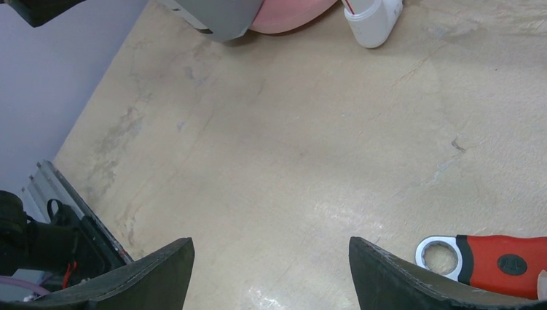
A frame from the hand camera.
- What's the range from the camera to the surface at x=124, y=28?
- 69 centimetres
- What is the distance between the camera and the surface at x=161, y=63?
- 55 centimetres
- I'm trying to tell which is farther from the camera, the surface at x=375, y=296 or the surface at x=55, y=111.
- the surface at x=55, y=111
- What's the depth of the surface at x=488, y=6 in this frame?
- 27 centimetres
